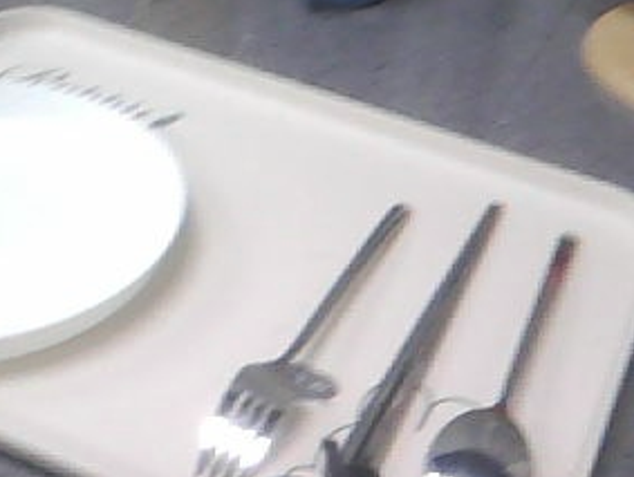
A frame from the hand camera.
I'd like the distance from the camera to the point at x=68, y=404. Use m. 0.400 meters.
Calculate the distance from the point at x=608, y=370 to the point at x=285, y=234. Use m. 0.151 meters.
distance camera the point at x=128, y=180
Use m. 0.500 meters.
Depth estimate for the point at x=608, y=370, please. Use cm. 44.1 centimeters.
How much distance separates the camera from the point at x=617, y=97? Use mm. 629 millimeters.
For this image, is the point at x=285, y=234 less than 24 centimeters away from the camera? Nope.
